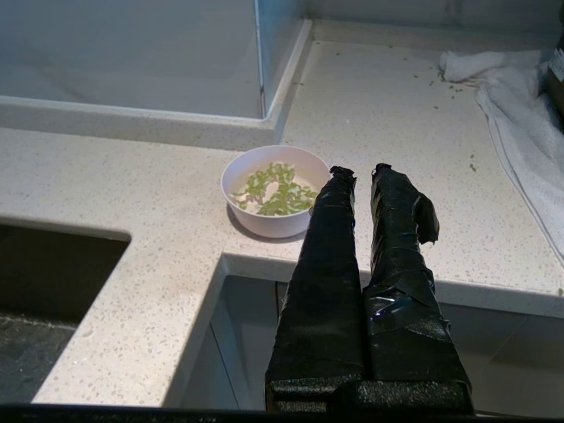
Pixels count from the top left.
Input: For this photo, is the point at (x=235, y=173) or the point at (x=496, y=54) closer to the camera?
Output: The point at (x=235, y=173).
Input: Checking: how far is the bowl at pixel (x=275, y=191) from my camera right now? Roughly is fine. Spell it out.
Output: Forty-three centimetres.
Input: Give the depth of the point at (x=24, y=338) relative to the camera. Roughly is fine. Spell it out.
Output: Fifty-six centimetres.
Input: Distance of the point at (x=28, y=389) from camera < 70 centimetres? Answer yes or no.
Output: Yes.
